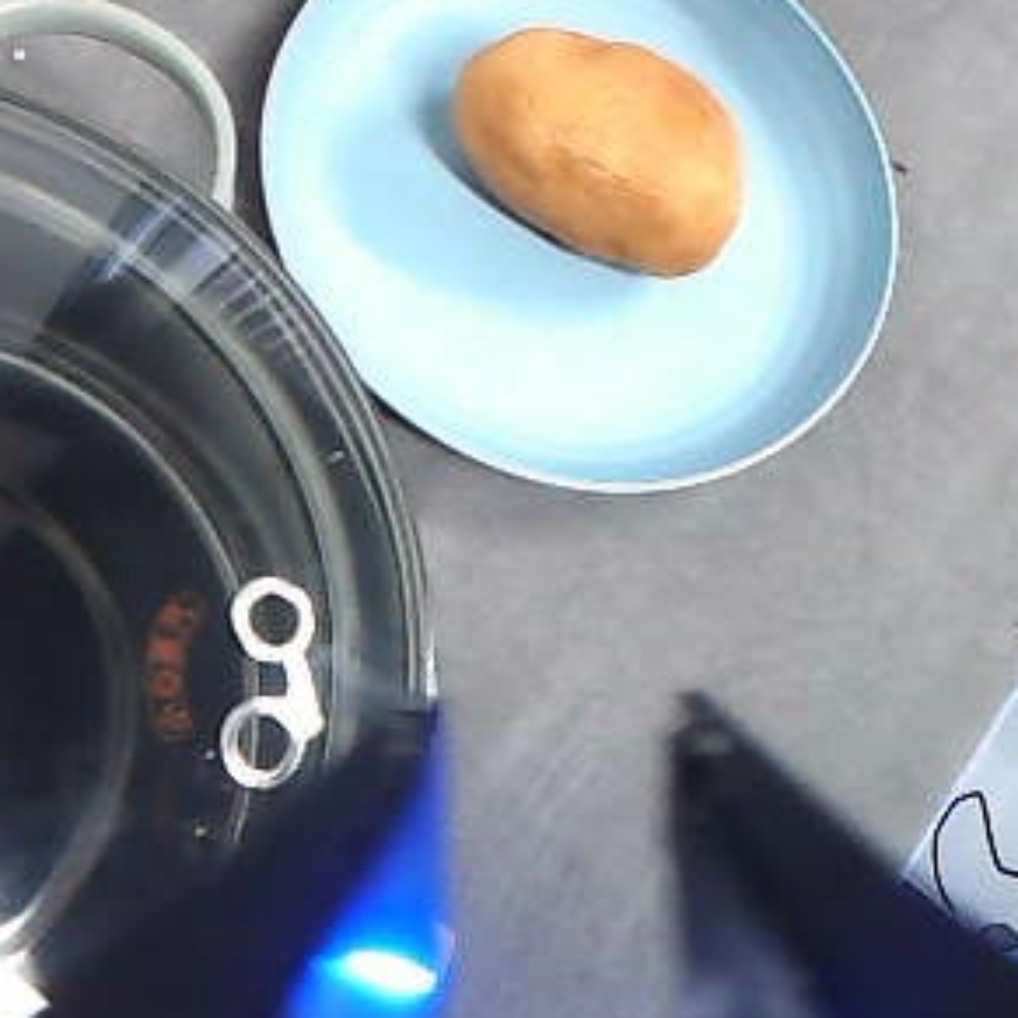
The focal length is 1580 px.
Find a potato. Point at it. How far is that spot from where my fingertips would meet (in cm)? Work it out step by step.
Where the fingertips would meet: at (553, 746), depth ≈ 13.3 cm
Potato: at (603, 141), depth ≈ 44.8 cm
Ahead = object depth - fingertip depth = 44.8 - 13.3 = 31.5 cm
Right of the fingertips ≈ 1.4 cm
Down from the fingertips ≈ -10.7 cm
Straight-line distance = √(ahead² + right² + down²) = √(31.5² + 1.4² + (-10.7)²) = 33.3 cm
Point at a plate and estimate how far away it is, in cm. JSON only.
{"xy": [564, 369], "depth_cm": 48.1}
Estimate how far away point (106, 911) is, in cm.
33.4
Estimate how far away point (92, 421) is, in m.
0.34
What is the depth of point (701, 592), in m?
0.48
